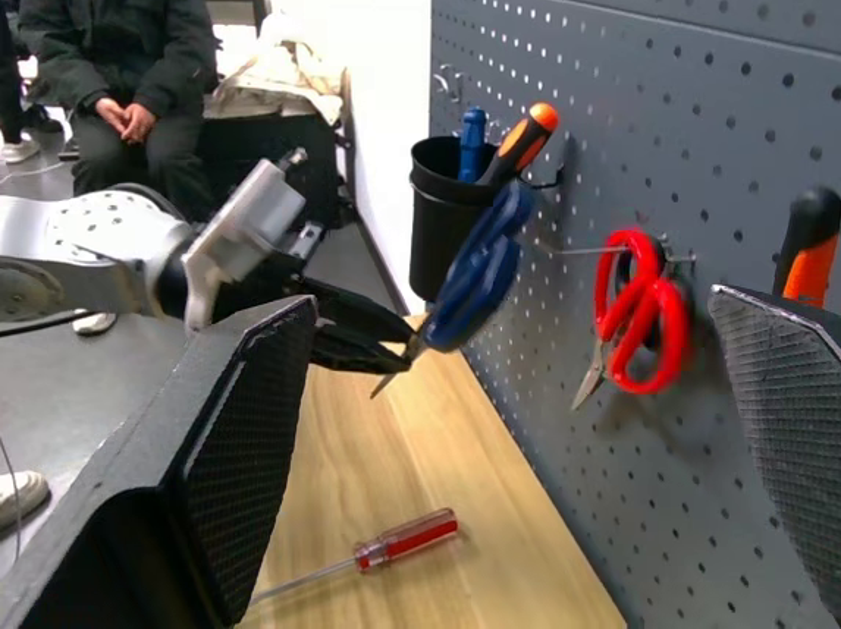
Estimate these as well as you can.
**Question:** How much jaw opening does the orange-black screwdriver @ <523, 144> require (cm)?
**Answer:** Probably around 2.6 centimeters.

